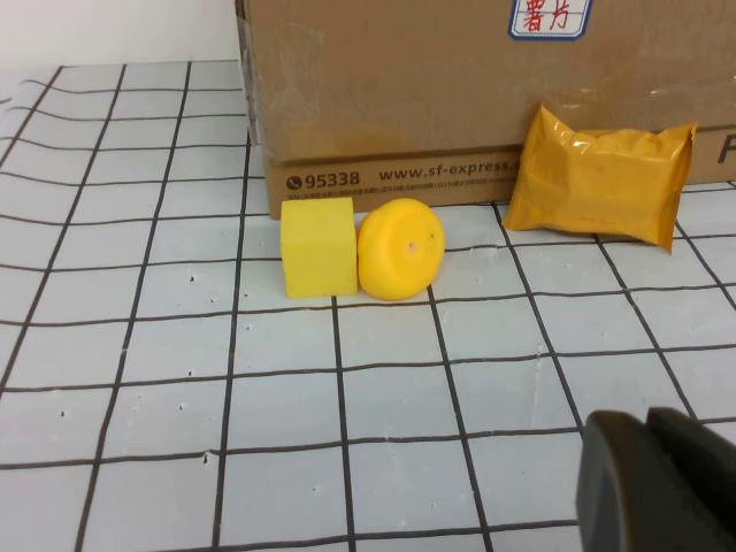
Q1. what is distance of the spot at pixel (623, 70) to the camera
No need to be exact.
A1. 35 cm

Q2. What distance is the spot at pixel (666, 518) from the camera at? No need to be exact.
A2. 8 cm

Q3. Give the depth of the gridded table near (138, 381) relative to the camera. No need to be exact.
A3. 31 cm

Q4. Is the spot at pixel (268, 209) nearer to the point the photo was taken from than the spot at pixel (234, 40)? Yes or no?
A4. yes

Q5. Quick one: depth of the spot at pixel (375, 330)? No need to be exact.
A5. 33 cm

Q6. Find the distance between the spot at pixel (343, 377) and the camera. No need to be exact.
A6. 31 cm

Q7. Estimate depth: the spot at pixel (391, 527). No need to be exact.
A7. 25 cm

